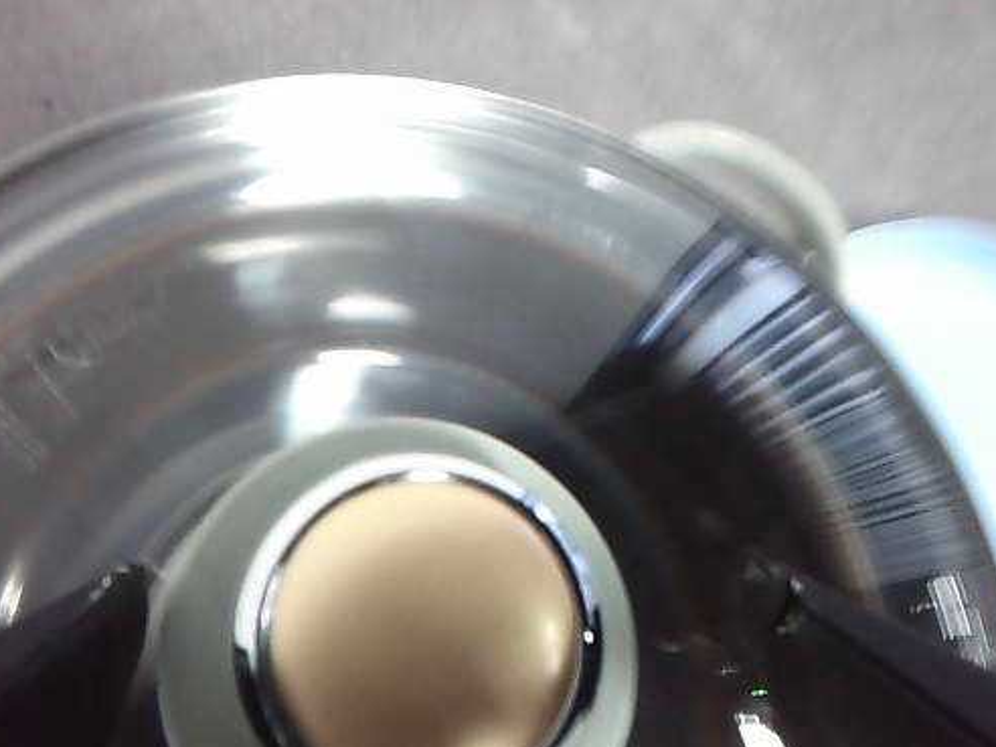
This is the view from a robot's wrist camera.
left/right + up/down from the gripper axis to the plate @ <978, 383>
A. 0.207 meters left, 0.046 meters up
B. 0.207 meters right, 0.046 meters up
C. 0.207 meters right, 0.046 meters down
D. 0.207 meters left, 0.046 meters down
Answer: C
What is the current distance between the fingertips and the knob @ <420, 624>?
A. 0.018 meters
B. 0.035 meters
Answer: A
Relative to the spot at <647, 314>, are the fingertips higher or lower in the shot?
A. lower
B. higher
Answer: A
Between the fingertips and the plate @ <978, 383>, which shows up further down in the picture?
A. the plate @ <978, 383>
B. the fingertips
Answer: B
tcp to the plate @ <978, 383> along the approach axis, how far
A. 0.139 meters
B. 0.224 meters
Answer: B
